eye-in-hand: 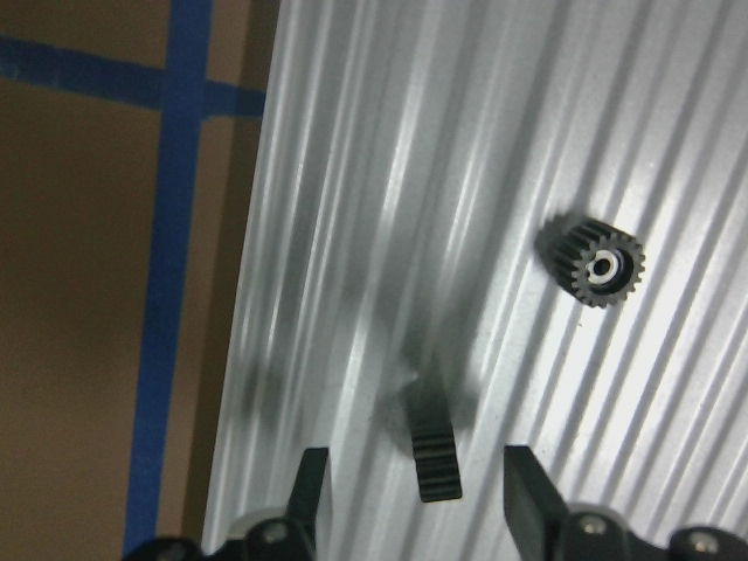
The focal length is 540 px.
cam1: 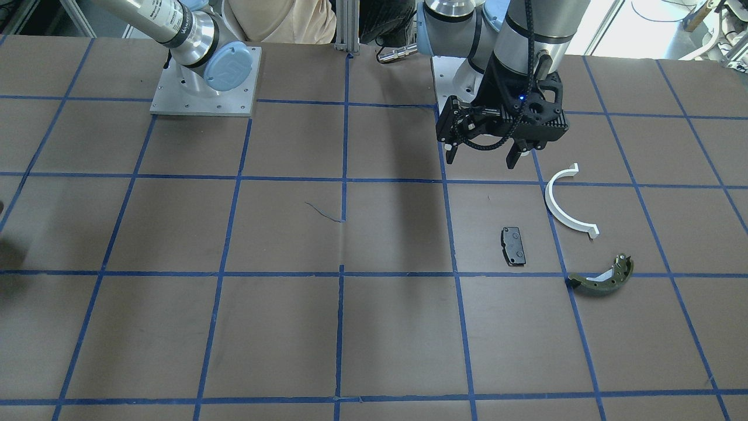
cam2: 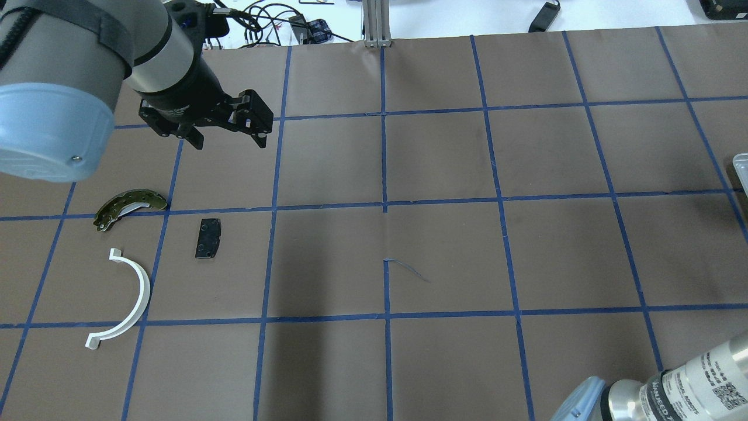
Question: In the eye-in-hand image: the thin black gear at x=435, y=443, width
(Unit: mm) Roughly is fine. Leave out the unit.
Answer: 11

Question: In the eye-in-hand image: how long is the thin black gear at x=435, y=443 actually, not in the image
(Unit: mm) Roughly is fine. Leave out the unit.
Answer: 18

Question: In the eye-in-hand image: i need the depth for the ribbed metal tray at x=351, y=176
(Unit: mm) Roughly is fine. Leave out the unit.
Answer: 142

